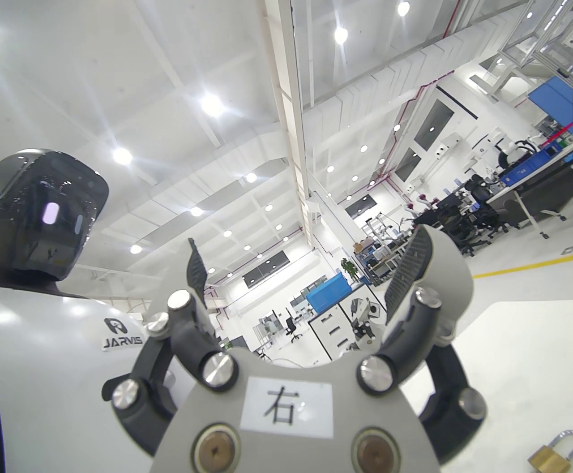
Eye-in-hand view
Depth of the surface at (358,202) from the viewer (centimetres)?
I'd say 766.3cm.
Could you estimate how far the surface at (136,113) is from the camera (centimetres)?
I'd say 295.1cm.
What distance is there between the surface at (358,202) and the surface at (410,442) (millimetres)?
About 8042mm, straight-line.
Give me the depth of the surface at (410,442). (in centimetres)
5.3cm.
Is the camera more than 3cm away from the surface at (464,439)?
Yes.
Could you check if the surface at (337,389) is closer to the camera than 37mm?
No.
